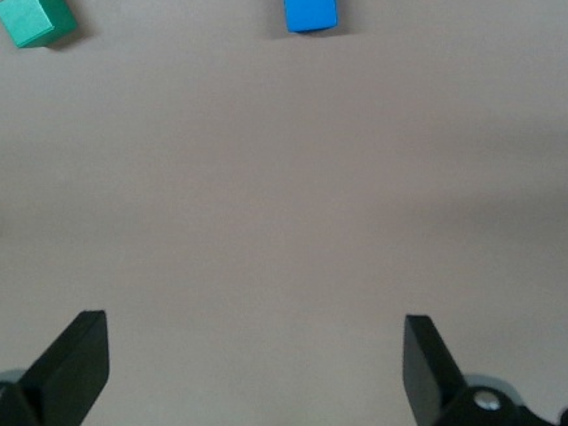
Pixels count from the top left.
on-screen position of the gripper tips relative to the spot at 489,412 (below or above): Above.
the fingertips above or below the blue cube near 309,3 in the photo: Below.
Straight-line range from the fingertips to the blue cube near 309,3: 37.7 cm.
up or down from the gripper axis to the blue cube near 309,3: Up.
